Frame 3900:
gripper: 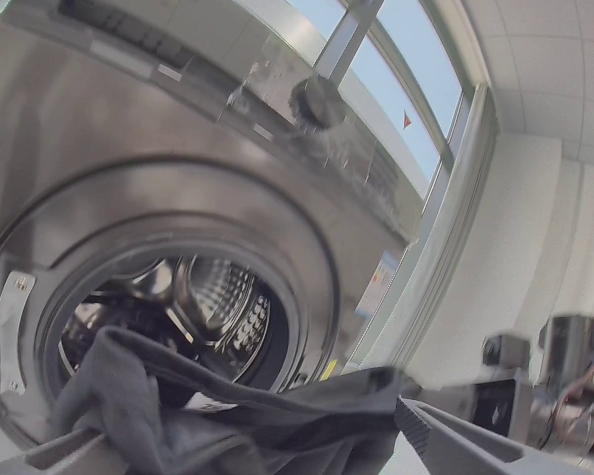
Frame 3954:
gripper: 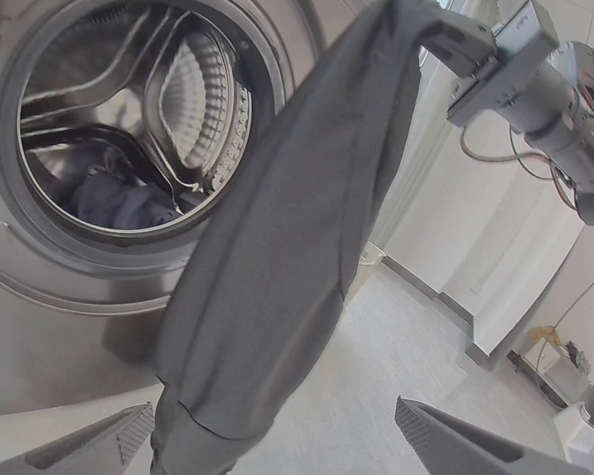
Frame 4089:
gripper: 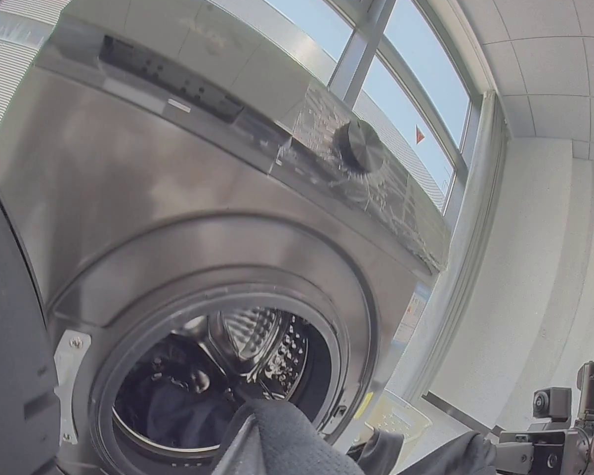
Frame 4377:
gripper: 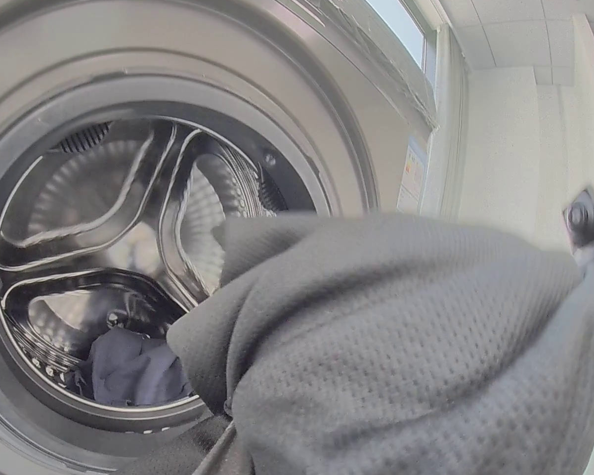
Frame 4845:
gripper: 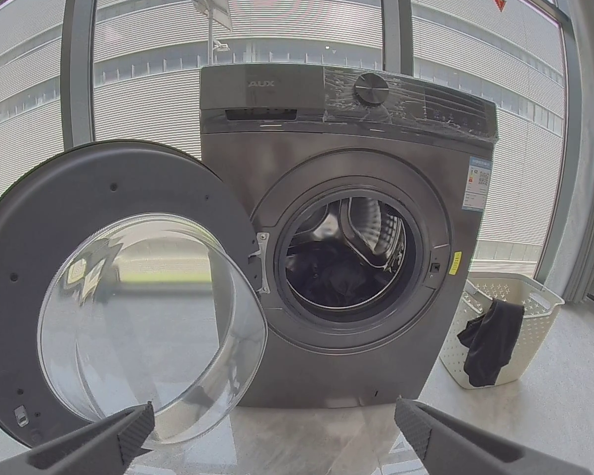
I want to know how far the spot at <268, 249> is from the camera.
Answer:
50.3 centimetres
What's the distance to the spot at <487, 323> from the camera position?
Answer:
61.8 centimetres
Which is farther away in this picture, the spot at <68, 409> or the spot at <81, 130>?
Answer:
The spot at <81, 130>
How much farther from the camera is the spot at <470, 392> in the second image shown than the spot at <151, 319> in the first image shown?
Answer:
51.0 centimetres
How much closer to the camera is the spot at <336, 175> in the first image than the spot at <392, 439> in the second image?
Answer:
27.4 centimetres
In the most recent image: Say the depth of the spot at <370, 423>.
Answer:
61.3 centimetres
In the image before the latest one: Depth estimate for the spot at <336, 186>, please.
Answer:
25.3 centimetres
